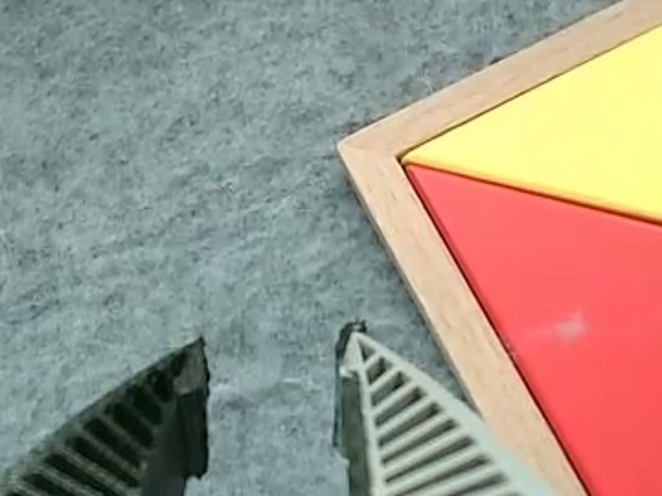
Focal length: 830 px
Prompt: which one is more distant the point at (295, 112) or the point at (598, 270)
(A) the point at (598, 270)
(B) the point at (295, 112)
Response: B

Prompt: Let me know whether the tray at (399, 234) is farther from the camera than 30 centimeters.
(A) No
(B) Yes
Response: A

Prompt: how far is the point at (214, 359) from the tray at (399, 234) in real life
(A) 3.2 centimeters
(B) 4.8 centimeters
Response: B

Prompt: From the point at (284, 416), how far is the point at (4, 405)?
(A) 3.7 centimeters
(B) 11.3 centimeters
(C) 6.5 centimeters
Response: C

Prompt: How far do you reckon the point at (120, 379) is from the point at (295, 112)?
(A) 15.1 centimeters
(B) 7.4 centimeters
Response: B

Prompt: Less than 8 centimeters between the lens and the point at (574, 245)?
(A) Yes
(B) No
Response: B

Prompt: Give me the depth of the point at (4, 405).
(A) 8.3 centimeters
(B) 18.2 centimeters
Response: B

